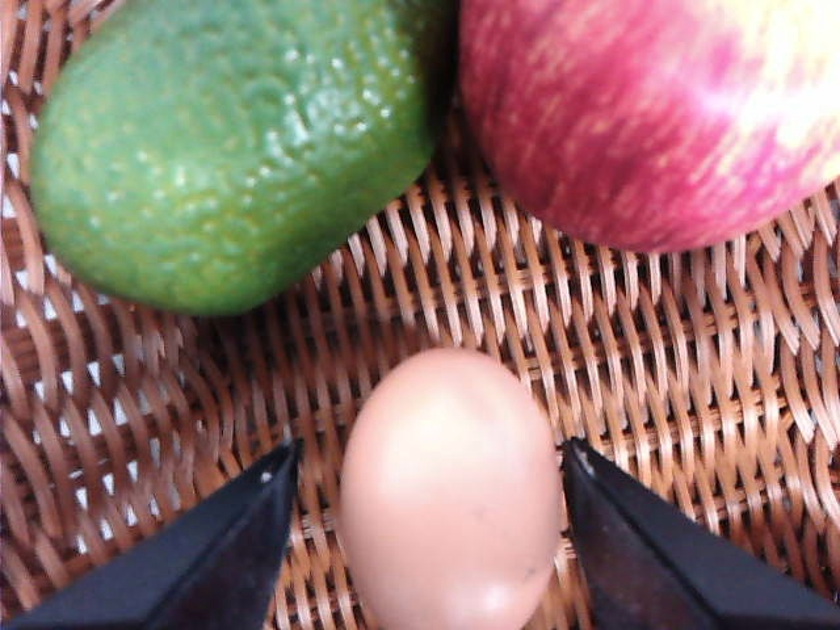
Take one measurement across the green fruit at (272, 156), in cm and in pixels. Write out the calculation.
Real size ≈ 6.3 cm
Endpoints: (33, 156), (428, 156)
Size in the image = 428 − 33 = 395 px
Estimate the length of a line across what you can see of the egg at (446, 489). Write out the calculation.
Real size ≈ 4.2 cm
Endpoints: (341, 489), (559, 489)
Size in the image = 559 − 341 = 218 px
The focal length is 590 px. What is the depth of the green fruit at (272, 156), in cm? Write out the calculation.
Distance = focal length × real size ÷ size in the image = 590 × 6.3 ÷ 395 = 9.4 cm
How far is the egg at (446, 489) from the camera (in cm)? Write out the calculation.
Distance = focal length × real size ÷ size in the image = 590 × 4.2 ÷ 218 = 11.4 cm
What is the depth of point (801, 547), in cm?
14.3
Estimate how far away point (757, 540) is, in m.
0.144
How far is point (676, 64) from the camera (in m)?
0.070
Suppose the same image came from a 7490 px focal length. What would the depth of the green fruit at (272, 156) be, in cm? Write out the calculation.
Distance = focal length × real size ÷ size in the image = 7490 × 6.3 ÷ 395 = 119.5 cm
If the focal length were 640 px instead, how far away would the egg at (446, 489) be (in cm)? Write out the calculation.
Distance = focal length × real size ÷ size in the image = 640 × 4.2 ÷ 218 = 12.3 cm
